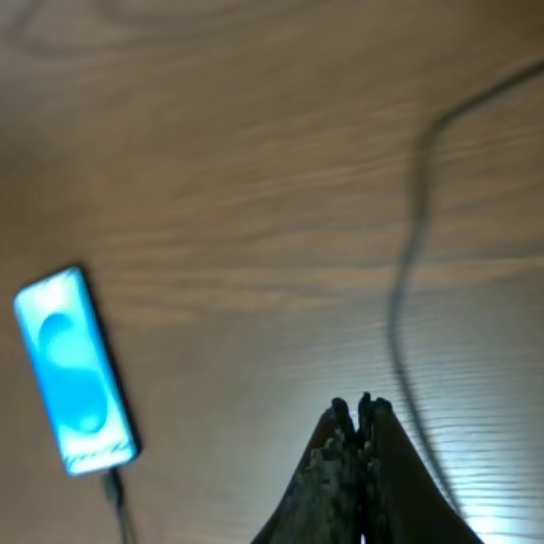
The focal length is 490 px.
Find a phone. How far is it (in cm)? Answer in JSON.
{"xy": [52, 302], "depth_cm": 38.3}
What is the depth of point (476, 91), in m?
0.293
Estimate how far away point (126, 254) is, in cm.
37.3
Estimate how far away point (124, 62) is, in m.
0.362
